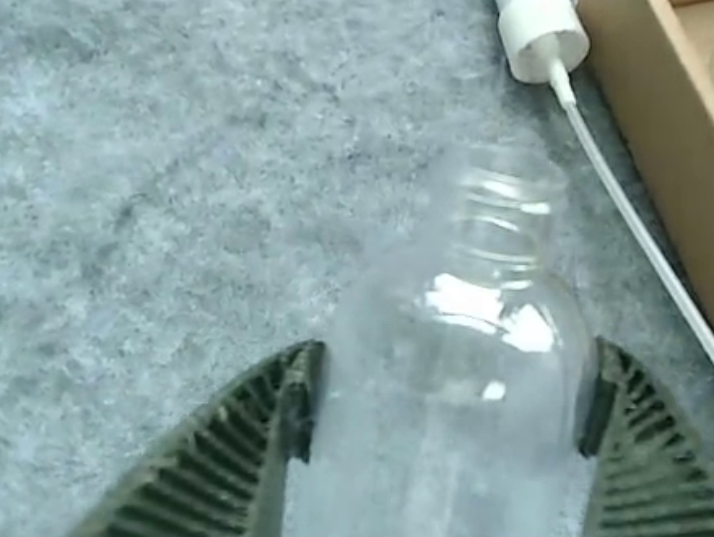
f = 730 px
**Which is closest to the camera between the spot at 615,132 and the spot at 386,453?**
the spot at 386,453

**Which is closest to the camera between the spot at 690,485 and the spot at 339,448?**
the spot at 690,485

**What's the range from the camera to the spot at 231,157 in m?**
0.199 meters

